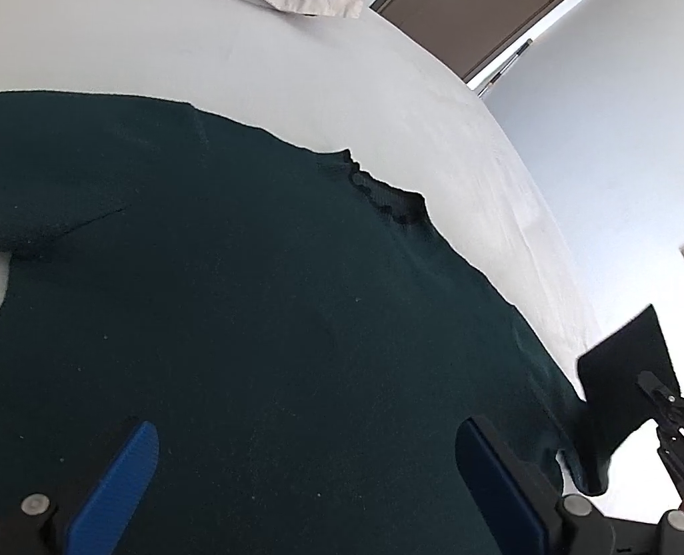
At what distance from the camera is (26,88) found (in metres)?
0.200

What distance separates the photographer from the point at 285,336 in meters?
0.229

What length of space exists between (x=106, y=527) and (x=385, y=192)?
38.0 cm

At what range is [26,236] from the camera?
152 millimetres

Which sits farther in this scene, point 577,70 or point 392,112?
point 577,70

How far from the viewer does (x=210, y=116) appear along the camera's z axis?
0.290 meters

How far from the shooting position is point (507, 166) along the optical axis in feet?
3.132

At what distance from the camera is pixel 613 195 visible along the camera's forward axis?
1.633m

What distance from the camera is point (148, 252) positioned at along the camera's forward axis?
19.8cm

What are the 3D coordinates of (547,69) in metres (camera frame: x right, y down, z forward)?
(1.429, -1.435, 2.295)

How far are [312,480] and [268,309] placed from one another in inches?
3.88

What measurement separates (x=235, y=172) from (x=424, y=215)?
214 mm

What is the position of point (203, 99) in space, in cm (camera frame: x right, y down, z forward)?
(-11.6, -15.6, 31.6)

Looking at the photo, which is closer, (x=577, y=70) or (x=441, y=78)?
(x=441, y=78)

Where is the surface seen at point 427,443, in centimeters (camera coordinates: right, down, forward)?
(5.9, 11.0, 25.5)

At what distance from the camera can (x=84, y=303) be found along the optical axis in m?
0.161

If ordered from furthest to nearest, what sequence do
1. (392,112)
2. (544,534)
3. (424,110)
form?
1. (424,110)
2. (392,112)
3. (544,534)

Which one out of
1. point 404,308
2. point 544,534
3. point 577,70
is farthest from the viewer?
point 577,70

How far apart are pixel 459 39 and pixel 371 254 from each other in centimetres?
296.1

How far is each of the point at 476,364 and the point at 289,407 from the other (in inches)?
8.06

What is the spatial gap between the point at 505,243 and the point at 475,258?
0.514 ft

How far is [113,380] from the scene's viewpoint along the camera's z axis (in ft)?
0.500

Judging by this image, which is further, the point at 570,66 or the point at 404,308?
the point at 570,66
